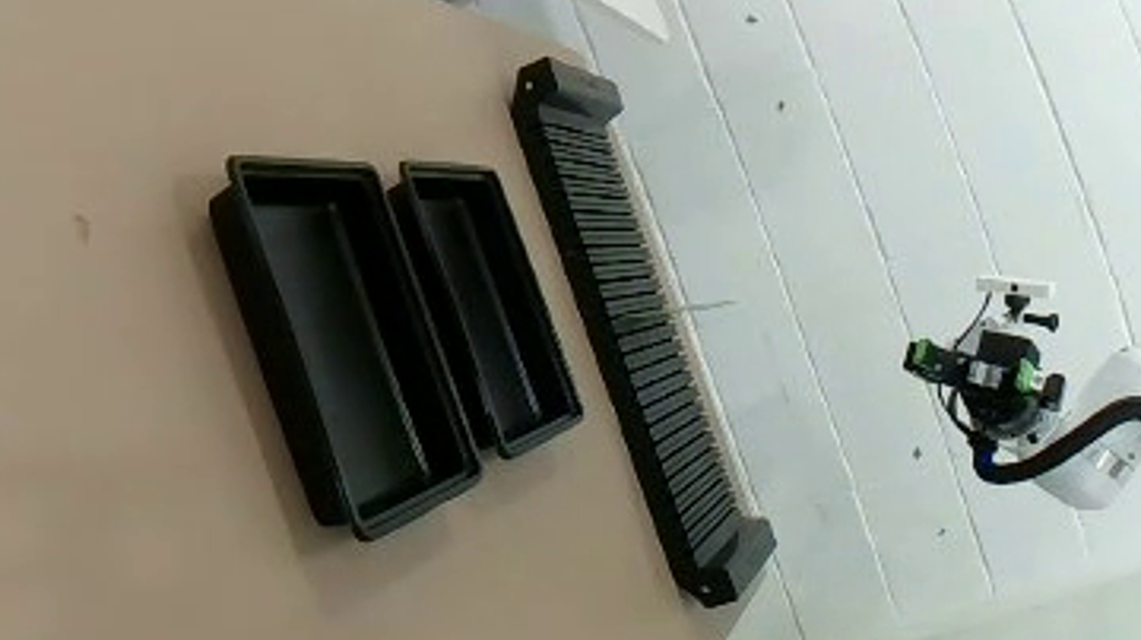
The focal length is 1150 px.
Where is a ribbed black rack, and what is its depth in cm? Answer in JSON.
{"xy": [714, 546], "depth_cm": 97.0}
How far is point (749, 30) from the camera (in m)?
2.003
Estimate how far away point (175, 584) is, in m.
0.426
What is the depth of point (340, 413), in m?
0.565
